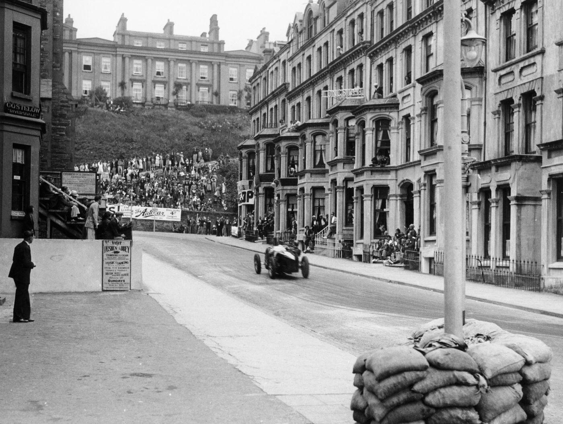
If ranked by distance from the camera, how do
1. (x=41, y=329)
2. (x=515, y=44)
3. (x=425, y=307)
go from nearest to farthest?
(x=41, y=329), (x=425, y=307), (x=515, y=44)

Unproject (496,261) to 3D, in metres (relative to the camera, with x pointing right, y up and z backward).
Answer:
(8.04, -1.85, -28.72)

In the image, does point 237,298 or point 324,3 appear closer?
point 237,298

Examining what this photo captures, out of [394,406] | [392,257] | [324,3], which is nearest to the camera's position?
[394,406]

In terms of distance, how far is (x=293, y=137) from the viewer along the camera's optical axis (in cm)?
5694

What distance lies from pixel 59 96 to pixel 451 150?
41.2 meters

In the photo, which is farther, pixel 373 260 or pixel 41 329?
pixel 373 260

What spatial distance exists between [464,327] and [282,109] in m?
55.6

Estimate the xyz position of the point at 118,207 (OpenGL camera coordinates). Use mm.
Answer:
(-13572, 336, -64188)

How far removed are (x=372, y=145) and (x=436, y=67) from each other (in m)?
8.26

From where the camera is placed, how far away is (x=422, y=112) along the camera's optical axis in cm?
3547

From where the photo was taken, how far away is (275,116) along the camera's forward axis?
65.1 m

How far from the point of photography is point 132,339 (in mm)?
13250

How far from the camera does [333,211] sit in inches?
1870

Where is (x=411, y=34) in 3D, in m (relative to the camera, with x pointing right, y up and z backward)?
(6.44, 8.79, -38.06)

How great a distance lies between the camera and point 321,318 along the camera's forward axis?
57.5 ft

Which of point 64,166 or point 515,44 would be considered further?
point 64,166

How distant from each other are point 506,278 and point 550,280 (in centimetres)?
223

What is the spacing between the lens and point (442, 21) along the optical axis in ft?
115

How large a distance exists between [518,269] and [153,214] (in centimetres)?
4433

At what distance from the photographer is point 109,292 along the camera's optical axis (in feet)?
71.7

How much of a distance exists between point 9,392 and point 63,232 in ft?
73.7

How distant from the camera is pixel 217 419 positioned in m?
7.50
